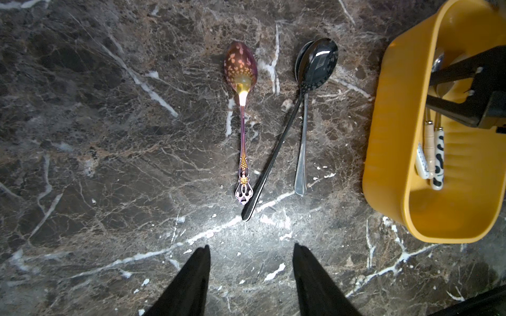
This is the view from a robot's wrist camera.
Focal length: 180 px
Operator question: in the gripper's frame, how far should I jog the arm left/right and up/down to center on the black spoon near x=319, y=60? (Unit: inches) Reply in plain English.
To line the gripper up with the black spoon near x=319, y=60 in its own frame, it should move 2.9 inches to the right and 3.4 inches up.
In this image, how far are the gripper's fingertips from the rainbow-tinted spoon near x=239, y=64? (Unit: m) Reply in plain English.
The rainbow-tinted spoon near x=239, y=64 sits 0.158 meters from the gripper's fingertips.
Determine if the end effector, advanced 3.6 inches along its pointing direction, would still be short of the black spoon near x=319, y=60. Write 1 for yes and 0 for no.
1
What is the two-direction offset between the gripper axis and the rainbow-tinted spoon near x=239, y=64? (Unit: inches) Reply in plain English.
The alignment correction needed for the rainbow-tinted spoon near x=239, y=64 in the tool frame is 0.3 inches to the left and 3.3 inches up.
